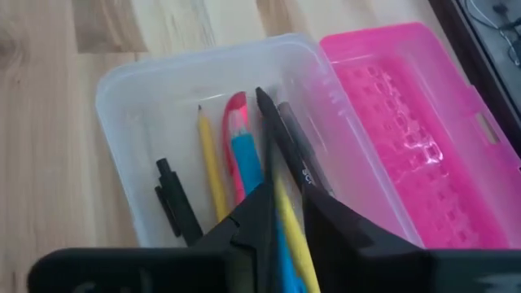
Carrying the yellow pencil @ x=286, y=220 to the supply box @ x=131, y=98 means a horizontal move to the left in the frame.
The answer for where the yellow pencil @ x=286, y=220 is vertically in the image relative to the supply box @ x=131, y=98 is down.
